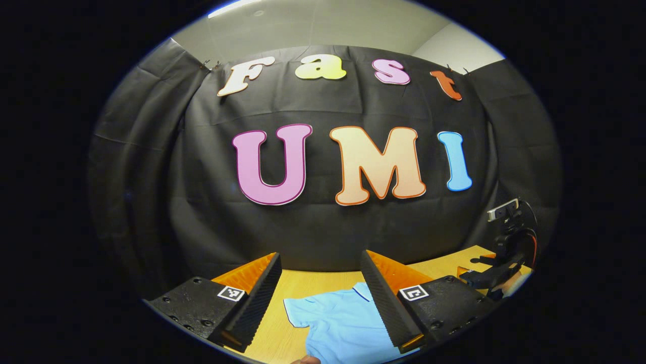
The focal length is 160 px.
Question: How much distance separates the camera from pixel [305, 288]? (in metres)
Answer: 0.421 metres.

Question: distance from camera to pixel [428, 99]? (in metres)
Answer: 0.523 metres.

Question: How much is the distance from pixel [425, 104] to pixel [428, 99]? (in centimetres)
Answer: 4.9 centimetres.

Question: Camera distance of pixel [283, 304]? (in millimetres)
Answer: 333 millimetres.

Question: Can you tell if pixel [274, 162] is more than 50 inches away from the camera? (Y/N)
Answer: N.

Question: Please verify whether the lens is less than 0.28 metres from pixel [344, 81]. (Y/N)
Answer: N.

